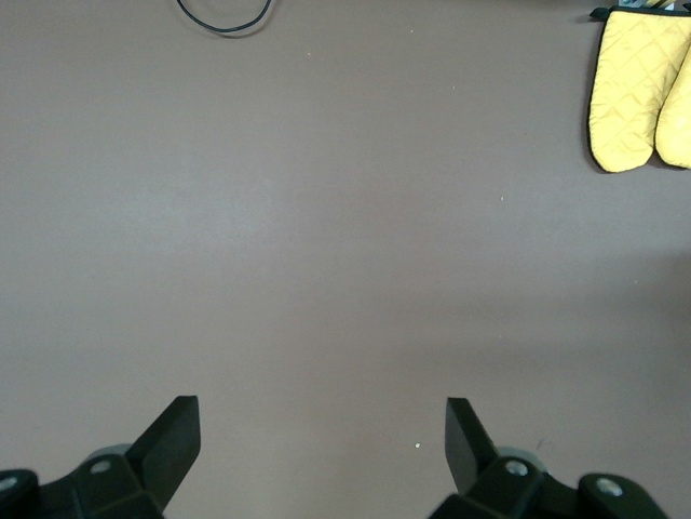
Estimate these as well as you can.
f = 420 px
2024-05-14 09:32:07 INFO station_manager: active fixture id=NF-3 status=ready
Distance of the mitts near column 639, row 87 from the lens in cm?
60.2
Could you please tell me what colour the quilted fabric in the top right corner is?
The quilted fabric is yellow with dark edging.
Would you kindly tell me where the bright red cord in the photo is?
The cord at the top edge, left of centre, is dark rather than bright red.
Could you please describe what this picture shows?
A plain grey surface is seen with a yellow quilted mitt at the top right, a loop of dark cord at the top, and two black gripper fingers at the bottom.
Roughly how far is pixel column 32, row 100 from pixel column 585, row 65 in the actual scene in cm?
81.5
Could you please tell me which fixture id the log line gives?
Fixture id NF-3.
